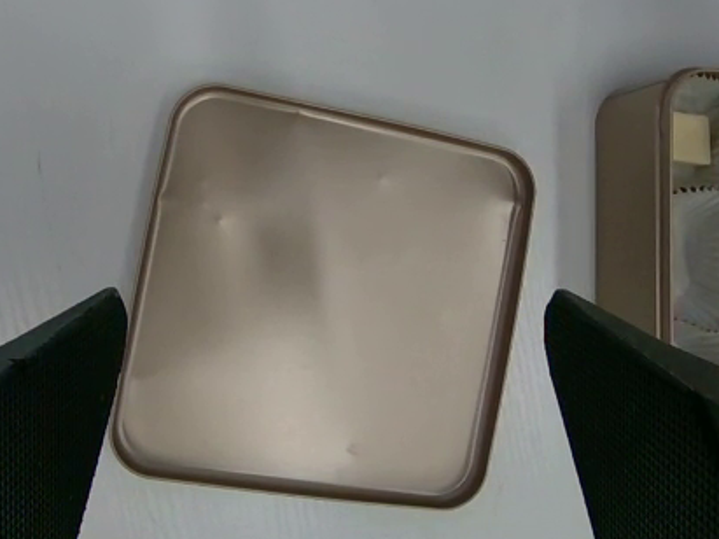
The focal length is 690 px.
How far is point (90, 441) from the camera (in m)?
0.129
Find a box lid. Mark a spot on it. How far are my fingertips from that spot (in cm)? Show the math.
Where the fingertips would meet: at (334, 310), depth ~ 14.9 cm
Box lid: at (322, 293), depth ~ 34.1 cm
Forward = object depth - fingertip depth = 34.1 - 14.9 = 19.2 cm
Right of the fingertips ~ -1.0 cm
Down from the fingertips ~ 1.5 cm
Total distance = sqrt(forward**2 + right**2 + down**2) = sqrt(19.2**2 + (-1.0)**2 + 1.5**2) = 19.3 cm
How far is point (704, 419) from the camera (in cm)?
8.5
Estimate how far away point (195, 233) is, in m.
0.327
